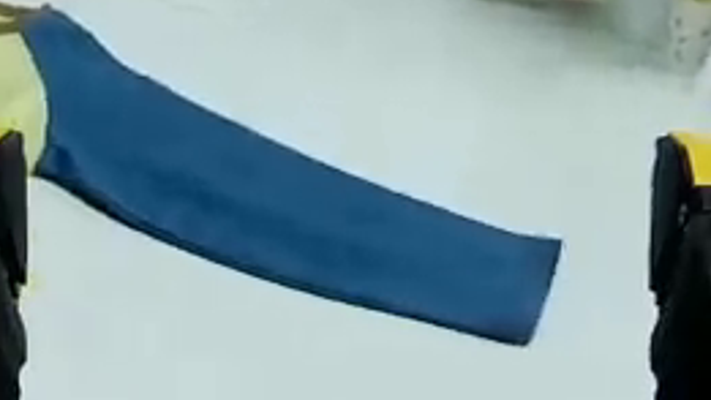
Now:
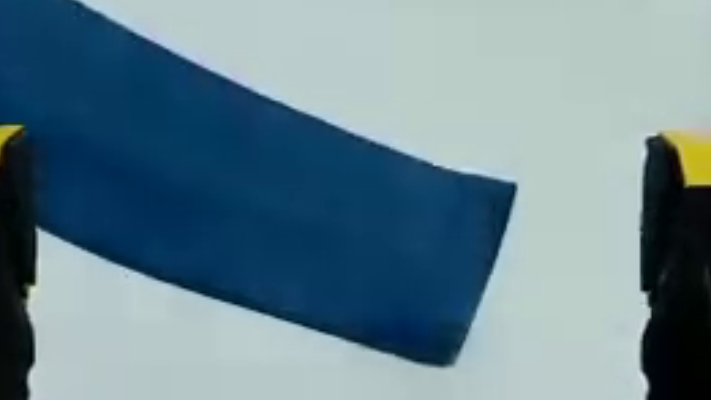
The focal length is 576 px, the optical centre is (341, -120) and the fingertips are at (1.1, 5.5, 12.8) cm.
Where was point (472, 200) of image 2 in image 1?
[527, 252]
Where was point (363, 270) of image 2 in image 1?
[456, 295]
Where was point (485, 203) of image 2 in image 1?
[537, 255]
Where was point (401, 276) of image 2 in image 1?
[482, 300]
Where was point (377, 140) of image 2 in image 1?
[455, 211]
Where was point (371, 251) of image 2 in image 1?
[460, 283]
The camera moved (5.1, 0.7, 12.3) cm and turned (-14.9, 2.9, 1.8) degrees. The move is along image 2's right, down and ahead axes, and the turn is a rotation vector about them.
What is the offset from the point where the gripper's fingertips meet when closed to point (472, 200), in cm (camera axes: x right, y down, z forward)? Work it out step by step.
Match in image 1: (527, 252)
Lens distortion: too large to triangulate
Estimated depth ≈ 20.4 cm
Right of the camera ≈ 5.4 cm
Down from the camera ≈ 13.1 cm
From the fingertips = (right, down, depth) - fingertips = (5.4, 13.1, 20.4) - (1.1, 5.5, 12.8) = (4.3, 7.6, 7.6) cm
Between the fingers? no
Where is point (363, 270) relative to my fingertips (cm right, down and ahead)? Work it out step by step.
Match in image 1: (456, 295)
Lens distortion: too large to triangulate
Estimated depth ≈ 17.1 cm
Right of the camera ≈ 0.8 cm
Down from the camera ≈ 14.0 cm
From the fingertips = (right, down, depth) - fingertips = (0.8, 14.0, 17.1) - (1.1, 5.5, 12.8) = (-0.3, 8.5, 4.3) cm
Between the fingers? no
